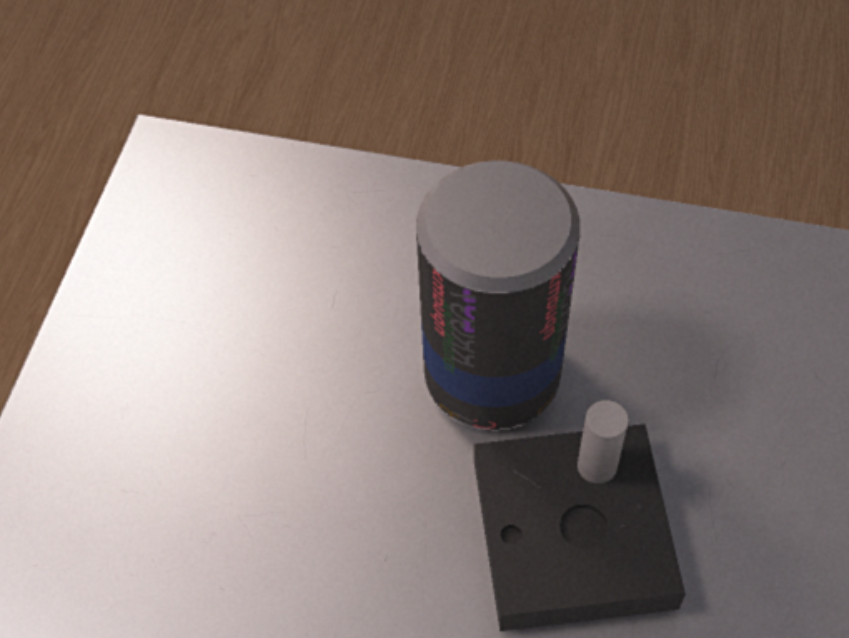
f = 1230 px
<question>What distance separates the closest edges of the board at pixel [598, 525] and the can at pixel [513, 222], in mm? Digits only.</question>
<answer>13</answer>
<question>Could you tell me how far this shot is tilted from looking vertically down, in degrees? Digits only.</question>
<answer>33</answer>
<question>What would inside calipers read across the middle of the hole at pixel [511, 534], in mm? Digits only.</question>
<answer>9</answer>
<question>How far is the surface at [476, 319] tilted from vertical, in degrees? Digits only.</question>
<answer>0</answer>
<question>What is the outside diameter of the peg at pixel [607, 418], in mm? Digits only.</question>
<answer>17</answer>
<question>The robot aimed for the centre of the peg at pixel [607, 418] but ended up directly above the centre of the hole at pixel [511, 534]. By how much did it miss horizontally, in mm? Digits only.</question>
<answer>51</answer>
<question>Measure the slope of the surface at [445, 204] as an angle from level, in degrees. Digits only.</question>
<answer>0</answer>
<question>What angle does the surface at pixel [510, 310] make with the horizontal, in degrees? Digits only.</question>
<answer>90</answer>
